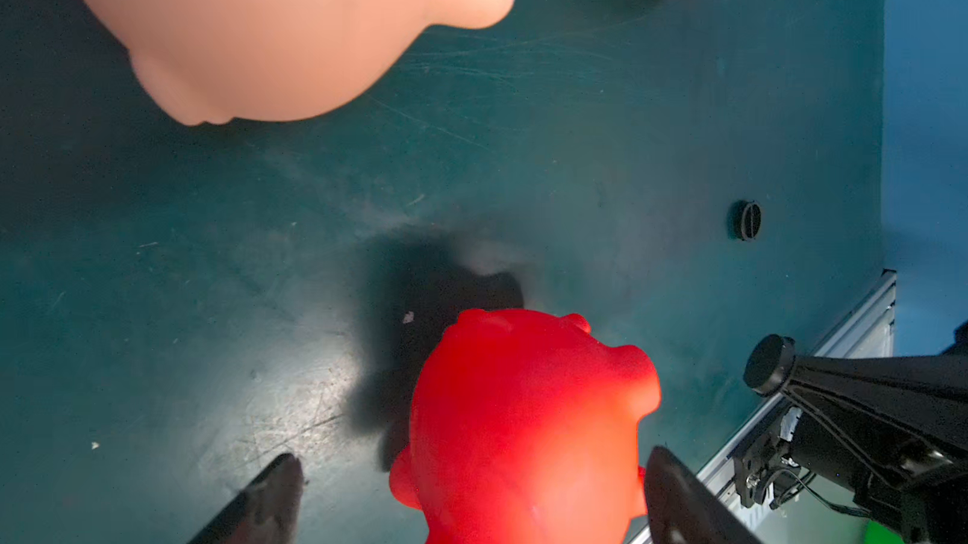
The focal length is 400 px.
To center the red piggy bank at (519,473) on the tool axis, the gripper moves 1.7 cm to the right and 5.3 cm down.
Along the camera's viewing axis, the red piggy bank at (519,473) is 14.3 cm out.
